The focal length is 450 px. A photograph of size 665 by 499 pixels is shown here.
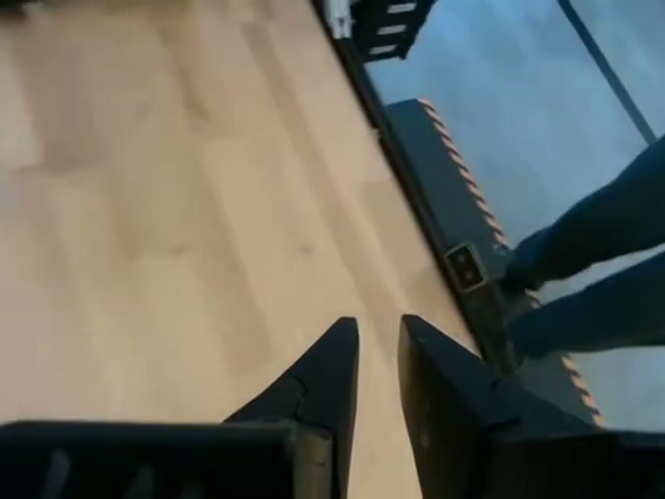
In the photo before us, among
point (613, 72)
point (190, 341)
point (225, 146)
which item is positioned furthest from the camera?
point (613, 72)

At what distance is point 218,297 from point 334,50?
32.9 cm

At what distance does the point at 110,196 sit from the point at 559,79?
1859mm

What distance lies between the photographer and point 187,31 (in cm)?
49.9

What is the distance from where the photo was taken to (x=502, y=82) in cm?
168.9

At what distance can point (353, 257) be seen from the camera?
1.488ft

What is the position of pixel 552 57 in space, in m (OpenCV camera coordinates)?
(0.887, -0.775, 1.811)

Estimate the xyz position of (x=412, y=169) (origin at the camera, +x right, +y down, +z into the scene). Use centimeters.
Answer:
(8.9, -8.9, 50.2)

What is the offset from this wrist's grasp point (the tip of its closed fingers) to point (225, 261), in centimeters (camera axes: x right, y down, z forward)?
(-11.0, -0.9, 31.2)

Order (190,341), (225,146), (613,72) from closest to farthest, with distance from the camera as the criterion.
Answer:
(190,341), (225,146), (613,72)

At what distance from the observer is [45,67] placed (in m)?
0.443

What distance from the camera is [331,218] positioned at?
0.462 meters

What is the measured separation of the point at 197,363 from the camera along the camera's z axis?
385 mm

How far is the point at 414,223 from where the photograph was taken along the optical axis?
1.586ft

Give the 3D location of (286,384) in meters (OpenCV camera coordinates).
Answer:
(-0.007, 0.020, 0.067)

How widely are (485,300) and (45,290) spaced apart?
1.316ft

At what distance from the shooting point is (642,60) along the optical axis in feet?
6.436

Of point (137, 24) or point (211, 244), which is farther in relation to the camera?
point (137, 24)

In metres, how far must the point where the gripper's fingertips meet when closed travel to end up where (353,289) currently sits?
0.334

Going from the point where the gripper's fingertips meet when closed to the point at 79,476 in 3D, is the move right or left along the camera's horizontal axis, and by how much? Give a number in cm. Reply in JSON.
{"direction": "left", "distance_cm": 2.9}

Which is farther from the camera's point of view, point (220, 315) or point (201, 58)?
point (201, 58)

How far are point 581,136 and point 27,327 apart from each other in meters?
1.850

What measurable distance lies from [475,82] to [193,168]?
1479 millimetres

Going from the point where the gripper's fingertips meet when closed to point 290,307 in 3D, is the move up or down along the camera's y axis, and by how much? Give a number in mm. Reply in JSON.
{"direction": "down", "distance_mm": 34}

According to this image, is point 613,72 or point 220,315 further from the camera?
point 613,72

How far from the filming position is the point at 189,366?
0.383m

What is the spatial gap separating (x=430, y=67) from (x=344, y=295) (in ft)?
4.659
